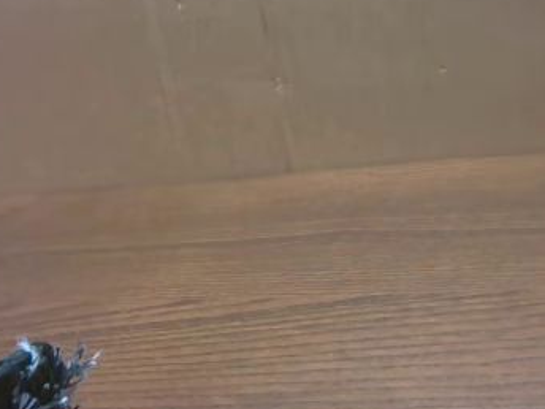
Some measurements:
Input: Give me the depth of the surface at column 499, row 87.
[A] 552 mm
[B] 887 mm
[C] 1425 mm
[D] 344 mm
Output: A
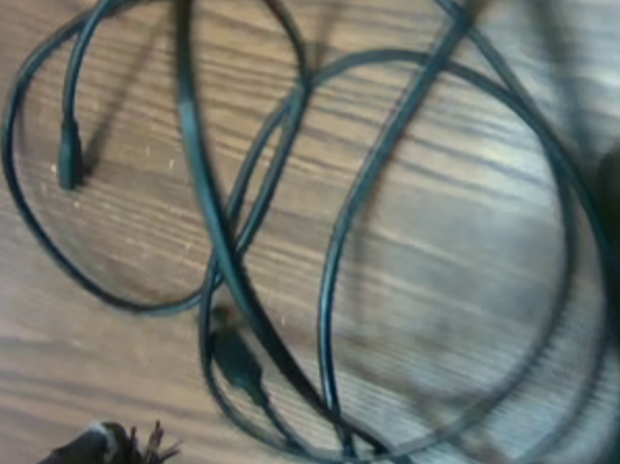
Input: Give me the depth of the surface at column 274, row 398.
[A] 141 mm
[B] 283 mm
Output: B
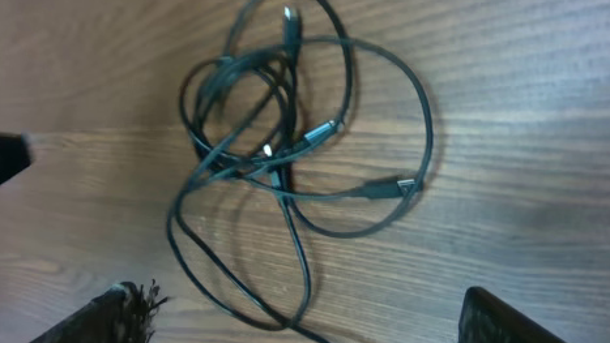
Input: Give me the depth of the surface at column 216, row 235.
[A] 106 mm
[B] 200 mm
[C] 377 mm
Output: C
